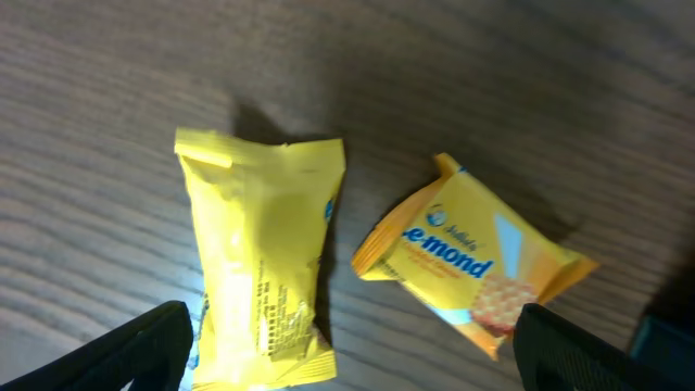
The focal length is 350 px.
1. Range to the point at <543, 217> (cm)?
Approx. 16.1 centimeters.
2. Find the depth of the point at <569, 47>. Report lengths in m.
Approx. 0.152 meters.
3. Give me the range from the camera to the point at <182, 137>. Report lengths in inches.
Approx. 5.1 inches.
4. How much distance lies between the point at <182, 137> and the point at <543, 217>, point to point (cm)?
Approx. 15.7 centimeters.
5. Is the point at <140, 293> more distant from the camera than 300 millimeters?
No.
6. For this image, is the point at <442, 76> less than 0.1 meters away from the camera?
No.
